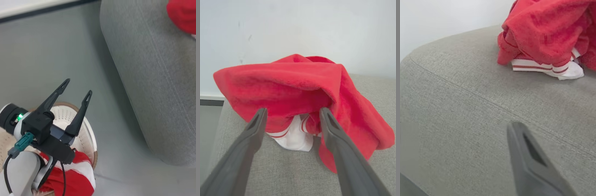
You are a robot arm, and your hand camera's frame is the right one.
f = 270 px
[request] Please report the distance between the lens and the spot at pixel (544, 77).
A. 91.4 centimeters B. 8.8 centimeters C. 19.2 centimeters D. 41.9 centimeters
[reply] D.
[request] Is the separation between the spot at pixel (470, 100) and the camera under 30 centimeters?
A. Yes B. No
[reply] B.
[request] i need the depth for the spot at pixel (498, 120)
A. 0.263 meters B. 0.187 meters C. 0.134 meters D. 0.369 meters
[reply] D.
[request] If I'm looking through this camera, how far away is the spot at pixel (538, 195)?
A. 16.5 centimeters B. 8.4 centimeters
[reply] B.
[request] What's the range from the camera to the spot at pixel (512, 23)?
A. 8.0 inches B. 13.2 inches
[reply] B.
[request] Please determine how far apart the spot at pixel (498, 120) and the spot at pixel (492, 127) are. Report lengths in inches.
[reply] 0.5 inches
